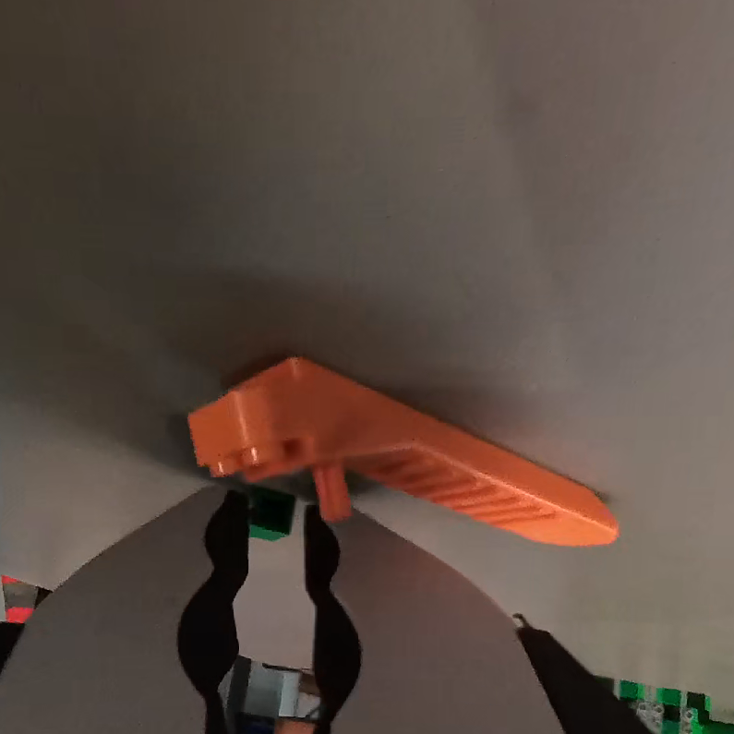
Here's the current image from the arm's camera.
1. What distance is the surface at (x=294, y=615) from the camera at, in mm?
About 325 mm from the camera.
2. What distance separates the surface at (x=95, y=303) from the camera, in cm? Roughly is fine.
8 cm or so.
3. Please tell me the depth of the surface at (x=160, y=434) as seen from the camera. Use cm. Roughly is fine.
Roughly 12 cm.
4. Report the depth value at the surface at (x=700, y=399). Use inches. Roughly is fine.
Roughly 3 in from the viewpoint.
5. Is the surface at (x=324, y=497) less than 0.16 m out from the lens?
yes
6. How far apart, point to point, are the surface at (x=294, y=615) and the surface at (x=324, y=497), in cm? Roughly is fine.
Roughly 24 cm.
